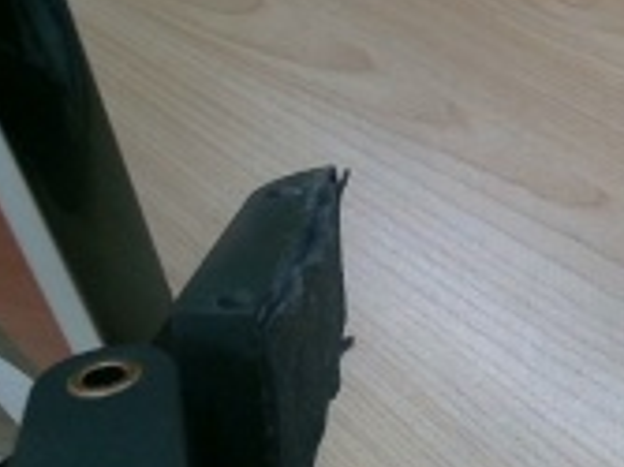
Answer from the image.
**Question:** Is the camera more than 10 cm away from point [562, 13]?
**Answer:** Yes.

**Question:** what is distance between point [147, 177] and point [278, 106]
Report lengths in centimeters.
**Answer:** 4.3 cm.

**Question:** How much farther than point [595, 267] is point [457, 106] from the camera in centimeters?
**Answer:** 3.6 cm.

**Question:** Distance of point [248, 416] from the lens in centimeters?
**Answer:** 7.3 cm.

**Question:** Report the depth value at point [147, 177]. Report lengths in centimeters.
**Answer:** 24.7 cm.

